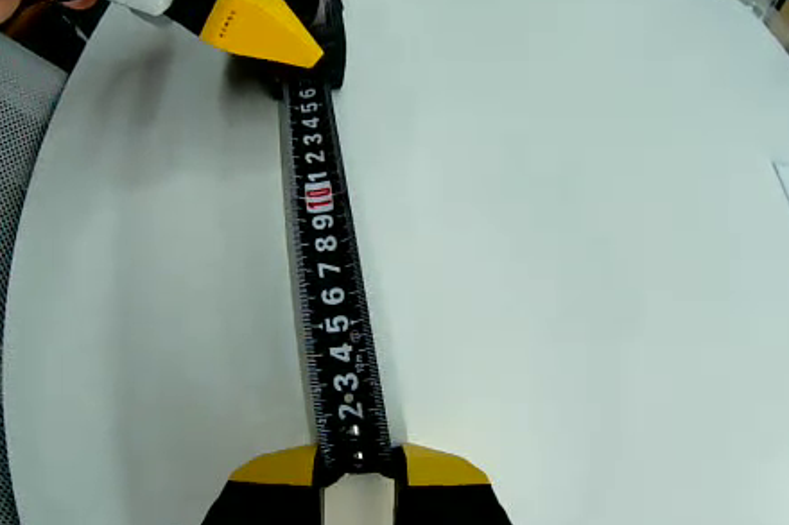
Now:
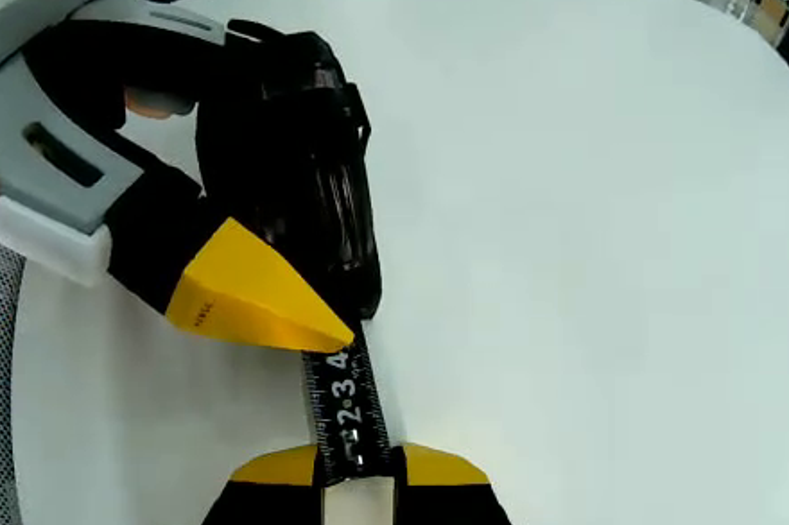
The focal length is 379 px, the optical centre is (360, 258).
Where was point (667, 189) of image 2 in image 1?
[601, 54]
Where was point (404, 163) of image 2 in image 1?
[374, 12]
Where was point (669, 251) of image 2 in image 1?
[599, 90]
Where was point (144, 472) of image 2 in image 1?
[131, 215]
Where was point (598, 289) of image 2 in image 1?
[526, 95]
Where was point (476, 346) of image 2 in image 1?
[417, 112]
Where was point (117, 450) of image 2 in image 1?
[112, 204]
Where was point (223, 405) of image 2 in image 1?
[212, 151]
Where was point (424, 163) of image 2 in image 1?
[389, 13]
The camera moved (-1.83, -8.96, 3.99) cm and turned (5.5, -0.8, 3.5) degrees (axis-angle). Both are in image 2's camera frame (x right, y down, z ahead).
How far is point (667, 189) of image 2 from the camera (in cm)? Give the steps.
In image 1: (601, 54)
Lens distortion: too large to triangulate
Depth ≈ 16.3 cm
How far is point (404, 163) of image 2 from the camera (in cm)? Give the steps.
In image 1: (374, 12)
Lens distortion: too large to triangulate
Depth ≈ 17.6 cm
